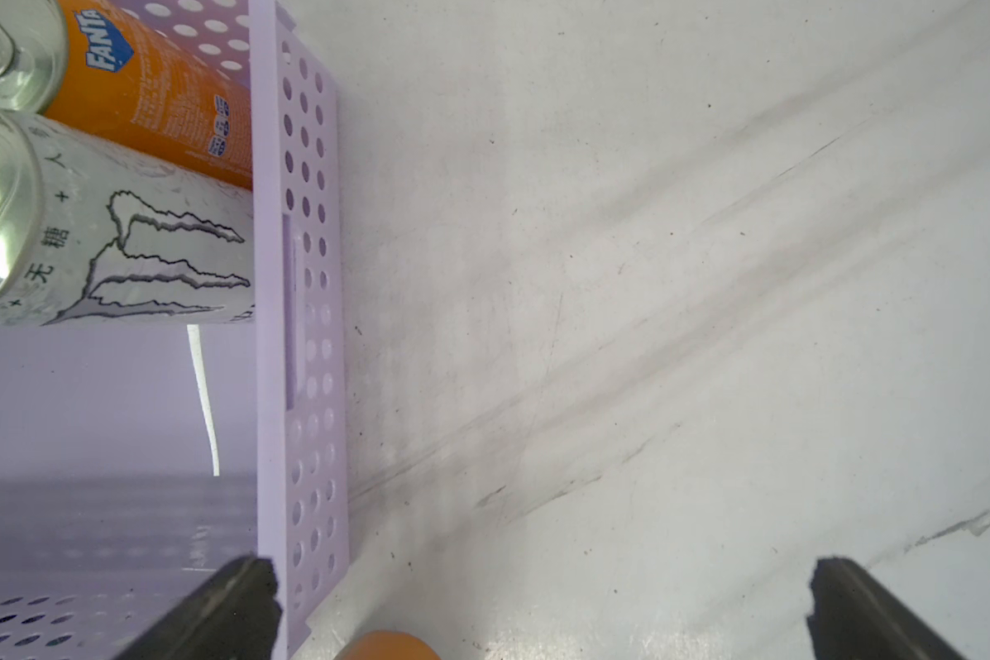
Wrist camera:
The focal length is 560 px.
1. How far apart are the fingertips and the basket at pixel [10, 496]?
About 351 mm.
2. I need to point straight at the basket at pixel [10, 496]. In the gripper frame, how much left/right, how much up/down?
Left by 284 mm, down by 143 mm.
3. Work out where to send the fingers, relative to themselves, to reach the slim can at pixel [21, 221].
Left by 135 mm, up by 35 mm, forward by 69 mm.
